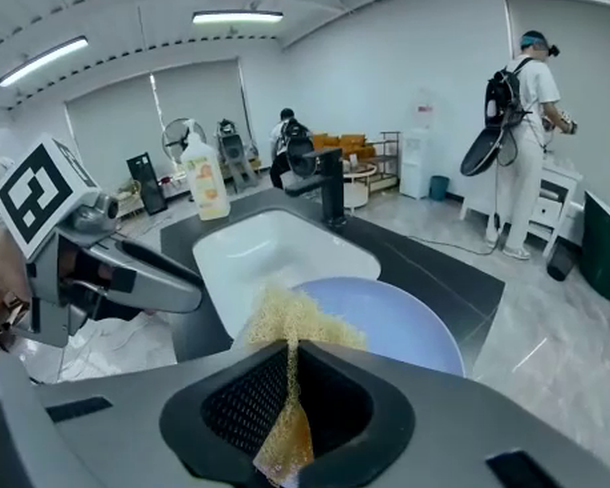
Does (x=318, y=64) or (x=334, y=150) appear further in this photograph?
(x=318, y=64)

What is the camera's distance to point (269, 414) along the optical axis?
8.4 centimetres

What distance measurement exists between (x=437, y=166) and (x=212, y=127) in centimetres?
384.1

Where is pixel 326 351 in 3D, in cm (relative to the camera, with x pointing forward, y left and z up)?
(9.0, -1.1, -5.1)

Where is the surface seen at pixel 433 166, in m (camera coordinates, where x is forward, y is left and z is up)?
(2.287, -1.684, 1.012)

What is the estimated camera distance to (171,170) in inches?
126.35

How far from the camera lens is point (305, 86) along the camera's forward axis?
3.290 m

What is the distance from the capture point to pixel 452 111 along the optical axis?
180.2 centimetres

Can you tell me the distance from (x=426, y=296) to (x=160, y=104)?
4.422 m

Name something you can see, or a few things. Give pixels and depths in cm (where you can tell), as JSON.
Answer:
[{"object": "sink", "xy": [277, 250], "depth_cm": 61.1}, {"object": "sponge", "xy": [295, 326], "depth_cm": 11.1}, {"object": "plate", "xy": [408, 326]}]

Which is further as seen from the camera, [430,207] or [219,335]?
[430,207]

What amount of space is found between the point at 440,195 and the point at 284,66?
12.569 feet

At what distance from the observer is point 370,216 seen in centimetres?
211.9

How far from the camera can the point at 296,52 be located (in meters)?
3.022

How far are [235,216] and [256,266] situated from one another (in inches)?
6.96

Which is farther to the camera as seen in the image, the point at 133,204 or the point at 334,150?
the point at 133,204

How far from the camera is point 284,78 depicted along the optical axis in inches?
134.54

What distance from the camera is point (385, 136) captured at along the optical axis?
2.647 m
